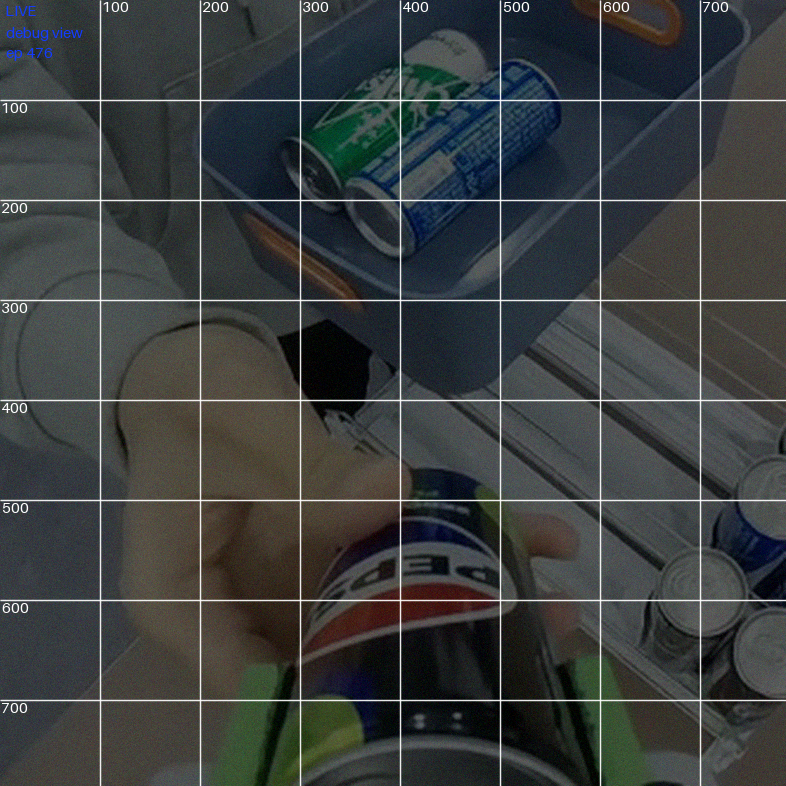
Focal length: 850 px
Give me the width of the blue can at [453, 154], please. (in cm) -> I'd estimate 4.9 centimetres.
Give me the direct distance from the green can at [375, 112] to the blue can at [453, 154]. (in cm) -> Looks like 5.6 centimetres.
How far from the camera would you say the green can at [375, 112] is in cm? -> It's about 45.0 centimetres away.
